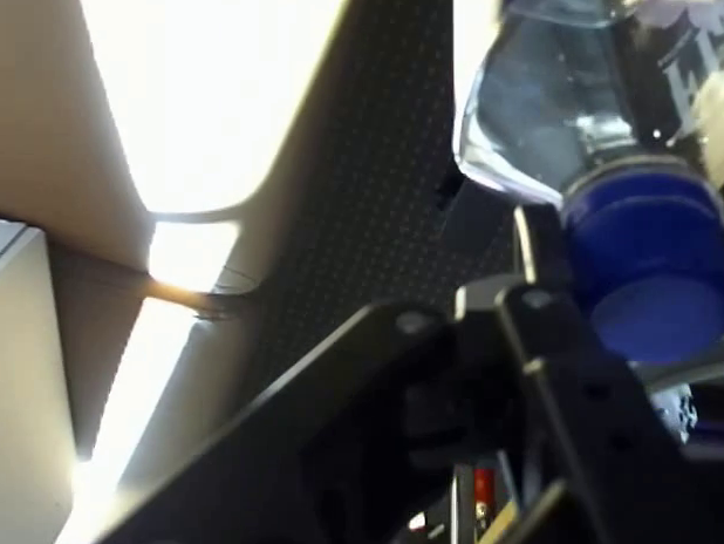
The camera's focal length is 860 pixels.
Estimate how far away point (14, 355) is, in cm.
80.3
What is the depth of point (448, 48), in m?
1.199
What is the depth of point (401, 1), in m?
1.158
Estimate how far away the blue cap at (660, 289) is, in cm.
15.7
